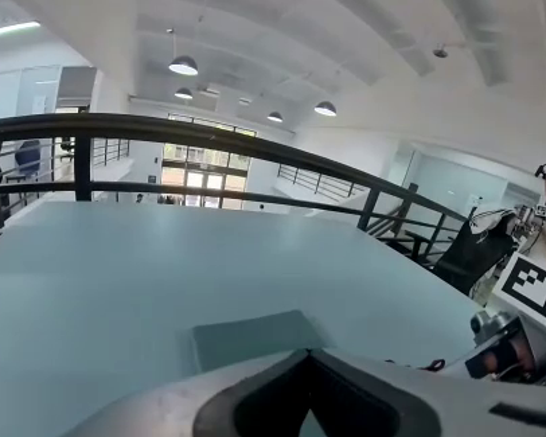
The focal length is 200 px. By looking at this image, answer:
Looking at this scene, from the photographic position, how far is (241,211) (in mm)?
751

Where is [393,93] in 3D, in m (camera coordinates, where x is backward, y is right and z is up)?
(-3.740, 2.533, 2.891)

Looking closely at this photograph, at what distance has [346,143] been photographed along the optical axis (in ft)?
16.464

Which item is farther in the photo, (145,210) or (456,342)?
(145,210)

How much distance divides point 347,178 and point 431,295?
2.485 ft

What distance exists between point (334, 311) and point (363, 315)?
57 mm

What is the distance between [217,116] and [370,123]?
4.384m

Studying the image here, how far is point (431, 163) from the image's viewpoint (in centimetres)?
438.1

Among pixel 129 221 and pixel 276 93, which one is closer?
pixel 129 221

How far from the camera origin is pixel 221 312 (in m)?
0.260

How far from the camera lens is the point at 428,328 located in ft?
0.904

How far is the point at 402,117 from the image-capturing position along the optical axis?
3623 mm

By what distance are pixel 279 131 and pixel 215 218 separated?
680.0 centimetres

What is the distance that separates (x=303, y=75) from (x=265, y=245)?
5594 mm

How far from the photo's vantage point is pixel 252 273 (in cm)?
37.1

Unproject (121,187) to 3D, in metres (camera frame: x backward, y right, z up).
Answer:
(-0.660, -0.538, 0.122)

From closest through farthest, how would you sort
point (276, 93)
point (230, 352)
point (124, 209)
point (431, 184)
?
1. point (230, 352)
2. point (124, 209)
3. point (431, 184)
4. point (276, 93)

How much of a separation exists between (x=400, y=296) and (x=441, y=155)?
5595mm

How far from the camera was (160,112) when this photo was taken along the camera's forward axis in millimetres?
5546

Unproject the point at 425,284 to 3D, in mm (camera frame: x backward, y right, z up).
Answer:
(-467, 443, -184)

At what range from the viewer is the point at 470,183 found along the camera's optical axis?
3.570 metres

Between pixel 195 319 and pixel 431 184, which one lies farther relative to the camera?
pixel 431 184

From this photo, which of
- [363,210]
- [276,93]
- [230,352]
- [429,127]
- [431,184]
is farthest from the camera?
[276,93]
